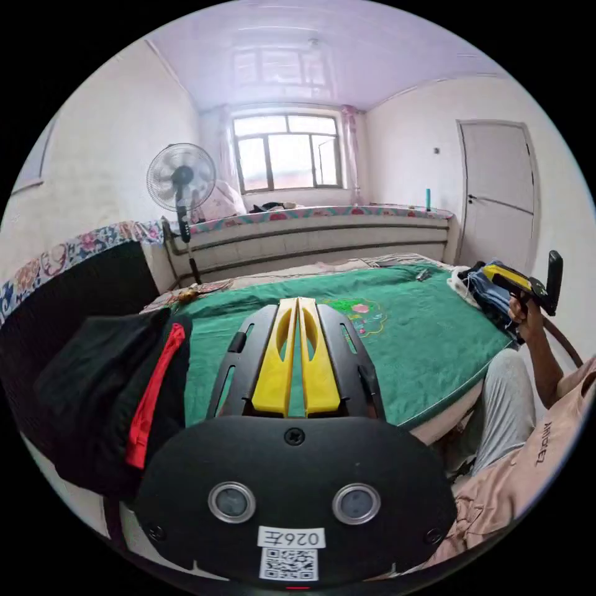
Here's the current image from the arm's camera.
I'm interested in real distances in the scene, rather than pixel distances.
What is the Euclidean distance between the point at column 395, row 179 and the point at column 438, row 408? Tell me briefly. They're about 393.6 cm apart.
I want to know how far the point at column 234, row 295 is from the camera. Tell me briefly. 89.0 cm or so.
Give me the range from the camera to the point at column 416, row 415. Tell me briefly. About 32.0 cm.
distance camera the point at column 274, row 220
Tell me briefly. Roughly 159.6 cm.
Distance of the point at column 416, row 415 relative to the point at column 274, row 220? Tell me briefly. roughly 176.2 cm
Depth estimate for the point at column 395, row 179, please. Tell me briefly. It's about 265.4 cm away.
